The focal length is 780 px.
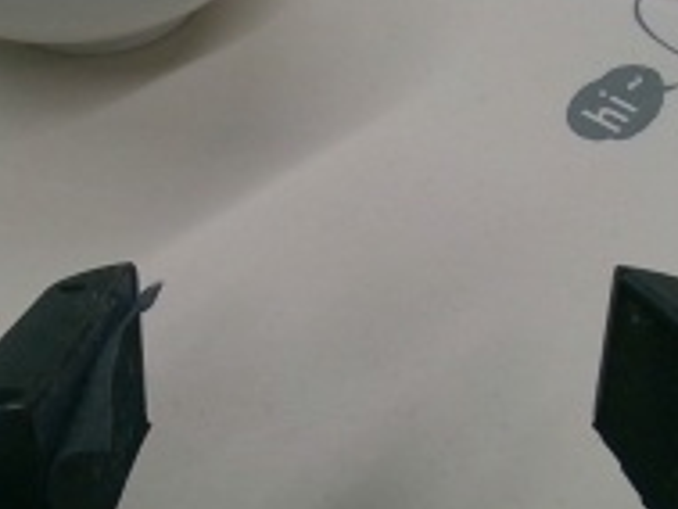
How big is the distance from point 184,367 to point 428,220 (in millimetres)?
64

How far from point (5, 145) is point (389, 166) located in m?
0.092

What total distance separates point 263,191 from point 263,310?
0.102ft

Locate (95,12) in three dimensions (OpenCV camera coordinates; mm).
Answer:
(-51, -50, 161)

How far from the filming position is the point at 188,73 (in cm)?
20.0

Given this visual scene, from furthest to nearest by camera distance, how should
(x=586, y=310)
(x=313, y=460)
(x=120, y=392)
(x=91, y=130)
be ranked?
1. (x=91, y=130)
2. (x=586, y=310)
3. (x=313, y=460)
4. (x=120, y=392)

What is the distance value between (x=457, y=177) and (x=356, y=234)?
0.095ft

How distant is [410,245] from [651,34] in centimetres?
9.7

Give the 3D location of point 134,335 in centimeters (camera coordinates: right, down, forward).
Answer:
(-2.5, 1.0, 9.5)

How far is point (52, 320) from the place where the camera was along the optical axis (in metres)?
0.082

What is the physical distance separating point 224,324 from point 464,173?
67mm

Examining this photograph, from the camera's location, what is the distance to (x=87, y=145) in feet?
0.606

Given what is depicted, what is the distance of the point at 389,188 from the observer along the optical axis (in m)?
0.182

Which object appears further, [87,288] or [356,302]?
[356,302]

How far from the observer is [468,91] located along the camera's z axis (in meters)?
0.200

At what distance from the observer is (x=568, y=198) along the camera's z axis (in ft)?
0.598

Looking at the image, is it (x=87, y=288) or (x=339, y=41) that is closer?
(x=87, y=288)

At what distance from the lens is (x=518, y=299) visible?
0.547ft

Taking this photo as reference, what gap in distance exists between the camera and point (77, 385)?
0.076 m

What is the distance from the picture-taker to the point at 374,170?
0.605 feet

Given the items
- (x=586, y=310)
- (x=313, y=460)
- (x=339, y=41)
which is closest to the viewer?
(x=313, y=460)

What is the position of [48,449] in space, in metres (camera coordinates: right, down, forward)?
(-0.026, 0.018, 0.068)

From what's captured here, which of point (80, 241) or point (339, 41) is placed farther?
point (339, 41)
